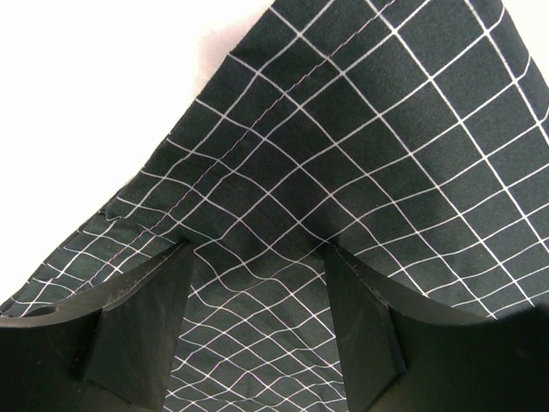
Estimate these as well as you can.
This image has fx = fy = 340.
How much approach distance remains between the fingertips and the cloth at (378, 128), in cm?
1.5 centimetres

